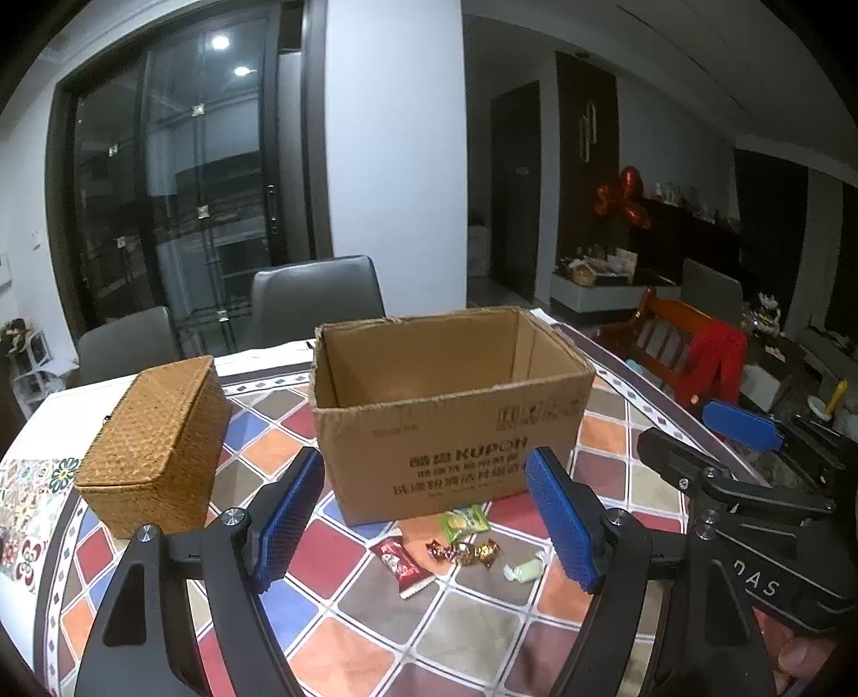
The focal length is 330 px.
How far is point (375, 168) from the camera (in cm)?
116.6
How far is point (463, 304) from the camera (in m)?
1.576
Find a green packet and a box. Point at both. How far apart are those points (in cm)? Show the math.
Green packet: pixel (464, 521), depth ~ 28.5 cm
Box: pixel (451, 424), depth ~ 24.2 cm
Difference in the image plane ~ 10.6 cm
Depth difference = 28.5 - 24.2 = 4.3 cm
Total distance = sqrt(difference in the image plane**2 + depth difference**2) = sqrt(10.6**2 + 4.3**2) = 11.4 cm
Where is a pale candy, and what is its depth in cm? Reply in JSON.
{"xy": [526, 570], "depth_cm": 23.9}
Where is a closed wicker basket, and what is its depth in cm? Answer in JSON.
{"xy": [156, 451], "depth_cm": 24.7}
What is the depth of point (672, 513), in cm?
26.9
